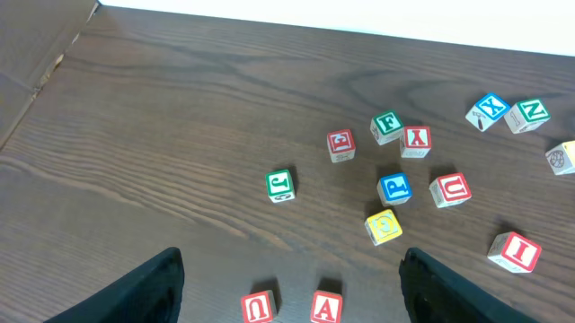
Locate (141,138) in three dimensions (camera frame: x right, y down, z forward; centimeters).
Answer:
(-23.0, -3.6, 45.0)

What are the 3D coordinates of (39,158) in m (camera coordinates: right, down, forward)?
(-0.403, -0.005, 0.465)

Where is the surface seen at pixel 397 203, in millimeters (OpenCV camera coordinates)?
(131, 51, 355)

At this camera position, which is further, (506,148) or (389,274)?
(506,148)

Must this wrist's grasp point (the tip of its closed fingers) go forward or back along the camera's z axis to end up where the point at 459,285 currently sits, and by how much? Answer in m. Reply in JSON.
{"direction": "back", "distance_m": 0.026}

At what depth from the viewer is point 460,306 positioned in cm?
6.3

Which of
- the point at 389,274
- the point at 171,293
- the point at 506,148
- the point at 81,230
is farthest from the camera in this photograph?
the point at 81,230

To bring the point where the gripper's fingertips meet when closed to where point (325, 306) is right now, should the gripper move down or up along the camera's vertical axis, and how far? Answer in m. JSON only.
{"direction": "down", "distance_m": 0.118}

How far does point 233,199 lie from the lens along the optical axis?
393 millimetres

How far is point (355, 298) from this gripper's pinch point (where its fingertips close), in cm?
27.4

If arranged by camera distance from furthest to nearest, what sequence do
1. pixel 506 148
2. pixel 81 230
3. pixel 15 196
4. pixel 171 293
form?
pixel 15 196 > pixel 81 230 > pixel 506 148 > pixel 171 293

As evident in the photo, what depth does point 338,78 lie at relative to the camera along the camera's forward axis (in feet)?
1.44

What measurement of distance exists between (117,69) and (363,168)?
0.46 metres

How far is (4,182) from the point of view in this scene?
0.46 meters

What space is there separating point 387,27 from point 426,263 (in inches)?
17.66

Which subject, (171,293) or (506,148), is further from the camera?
(506,148)

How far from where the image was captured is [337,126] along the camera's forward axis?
1.348 ft

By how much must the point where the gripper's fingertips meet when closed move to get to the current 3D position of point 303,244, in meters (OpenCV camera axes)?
(0.018, 0.068, 0.264)

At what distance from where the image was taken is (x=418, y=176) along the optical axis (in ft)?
1.21

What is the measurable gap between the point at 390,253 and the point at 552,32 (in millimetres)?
361

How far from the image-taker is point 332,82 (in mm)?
438

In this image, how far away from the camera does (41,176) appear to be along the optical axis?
1.478 feet

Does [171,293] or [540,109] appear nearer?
[171,293]

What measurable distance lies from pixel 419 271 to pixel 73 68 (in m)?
0.66

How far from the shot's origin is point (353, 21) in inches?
17.88

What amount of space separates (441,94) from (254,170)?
28.0cm

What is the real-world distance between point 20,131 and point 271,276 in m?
0.50
